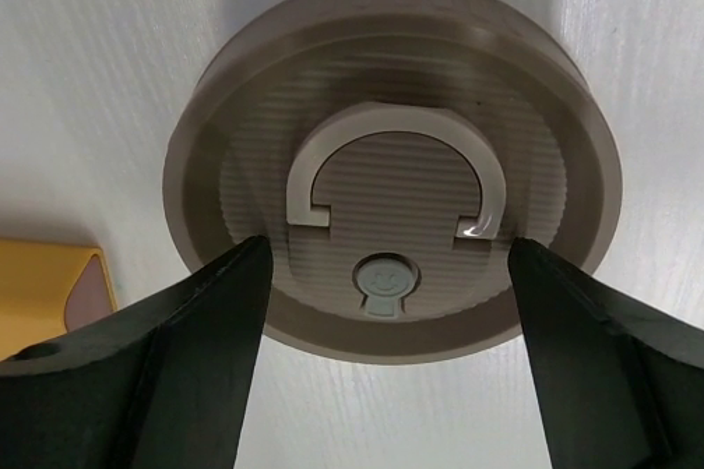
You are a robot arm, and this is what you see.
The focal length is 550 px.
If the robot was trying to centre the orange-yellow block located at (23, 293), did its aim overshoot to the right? yes
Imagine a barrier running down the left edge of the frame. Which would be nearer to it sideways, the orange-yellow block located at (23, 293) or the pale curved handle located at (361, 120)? the orange-yellow block
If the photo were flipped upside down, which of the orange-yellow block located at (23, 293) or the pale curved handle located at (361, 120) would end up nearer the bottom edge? the pale curved handle
